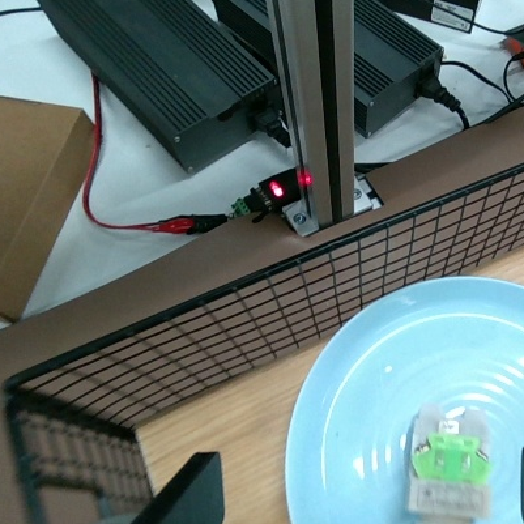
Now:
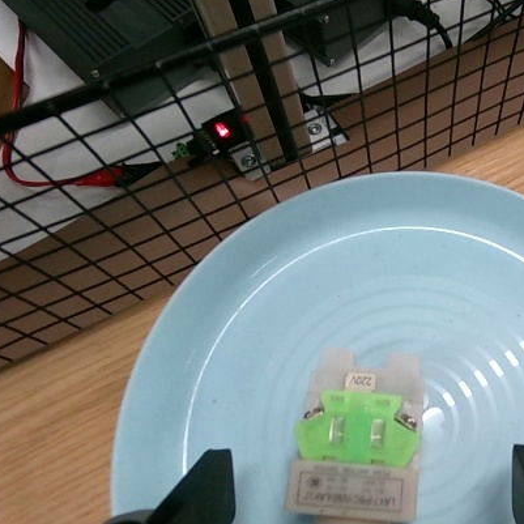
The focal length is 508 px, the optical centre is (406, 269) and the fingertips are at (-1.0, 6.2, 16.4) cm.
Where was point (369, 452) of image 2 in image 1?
[461, 475]
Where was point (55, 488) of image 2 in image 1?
[229, 491]
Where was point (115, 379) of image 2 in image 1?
[262, 416]
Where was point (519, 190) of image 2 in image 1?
out of view
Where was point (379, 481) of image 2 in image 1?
[468, 493]
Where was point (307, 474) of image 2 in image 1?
[423, 488]
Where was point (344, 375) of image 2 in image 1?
[437, 422]
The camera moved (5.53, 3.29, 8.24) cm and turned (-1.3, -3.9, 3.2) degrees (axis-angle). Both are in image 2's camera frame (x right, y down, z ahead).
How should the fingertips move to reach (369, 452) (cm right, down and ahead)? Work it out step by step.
Same point in image 1: (461, 475)
Lens distortion: small
With the camera's turn undone = (461, 475) rotated by (1.3, 3.9, -3.2) degrees = (507, 459)
Shift in x = 507 - 369 = 138 px
Pixels from centre = 507 - 406 = 101 px
Depth = (focal length * move right - pixels from centre * move ahead) / shift = (508 * 5.53 - 101 * 8.24) / 138 = (2809.24 - 832.24) / 138 = 1977 / 138 = 14.3 cm
Right of the camera = (x - centre x) * depth / focal length = (369 - 406) * 14.3 / 508 = -1.0 cm
Down from the camera = (y - centre y) * depth / focal length = (452 - 269) * 14.3 / 508 = 5.2 cm
Offset = (right, down, depth) - fingertips = (-1.0, 5.2, 14.3) - (-1.0, 6.2, 16.4) = (0.0, -1.0, -2.1) cm
Would closing now pinch that exact spot? maybe
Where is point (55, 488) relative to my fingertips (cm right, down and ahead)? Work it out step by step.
Same point in image 1: (229, 491)
Lens distortion: small
With the camera's turn undone = (229, 491) rotated by (1.3, 3.9, -3.2) degrees = (280, 481)
Shift in x = 280 - 55 = 225 px
Pixels from centre = 280 - 406 = -126 px
Depth = (focal length * move right - pixels from centre * move ahead) / shift = (508 * 5.53 - (-126) * 8.24) / 225 = (2809.24 - (-1038.24)) / 225 = 3847.48 / 225 = 17.1 cm
Right of the camera ≈ -12.0 cm
Down from the camera ≈ 7.4 cm
Offset = (right, down, depth) - fingertips = (-12.0, 7.4, 17.1) - (-1.0, 6.2, 16.4) = (-11.0, 1.2, 0.7) cm
Would closing now pinch that exact spot? no
